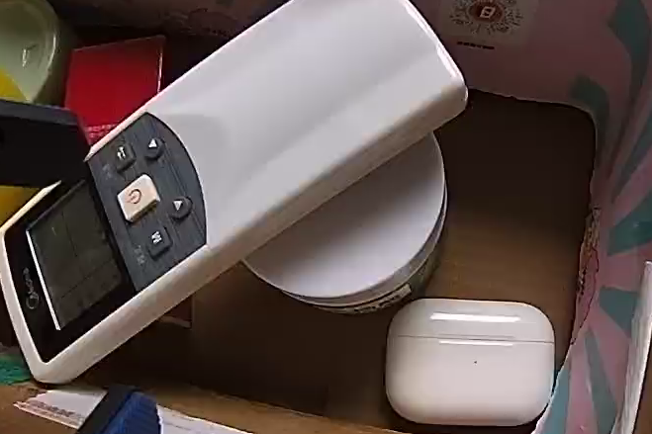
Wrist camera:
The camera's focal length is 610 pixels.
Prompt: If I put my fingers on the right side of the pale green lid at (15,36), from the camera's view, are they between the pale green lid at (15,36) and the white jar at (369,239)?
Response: yes

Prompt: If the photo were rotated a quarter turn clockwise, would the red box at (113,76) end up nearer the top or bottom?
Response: top

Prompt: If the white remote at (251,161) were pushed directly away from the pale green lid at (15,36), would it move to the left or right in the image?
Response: right

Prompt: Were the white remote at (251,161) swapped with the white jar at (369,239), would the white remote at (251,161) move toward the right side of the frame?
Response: yes

